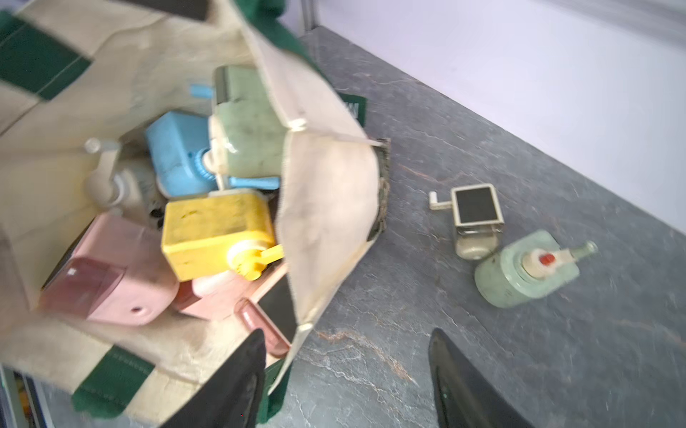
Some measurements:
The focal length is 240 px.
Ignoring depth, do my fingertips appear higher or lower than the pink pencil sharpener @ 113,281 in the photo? lower
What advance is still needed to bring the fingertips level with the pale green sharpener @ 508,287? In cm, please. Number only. 12.8
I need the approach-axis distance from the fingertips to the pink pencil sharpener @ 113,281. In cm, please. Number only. 8.3
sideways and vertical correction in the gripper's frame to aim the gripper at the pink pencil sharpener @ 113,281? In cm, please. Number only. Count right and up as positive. [-18.6, -4.6]
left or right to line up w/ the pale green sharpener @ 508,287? right
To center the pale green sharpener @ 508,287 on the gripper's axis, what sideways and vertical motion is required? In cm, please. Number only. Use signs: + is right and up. [16.9, -9.2]
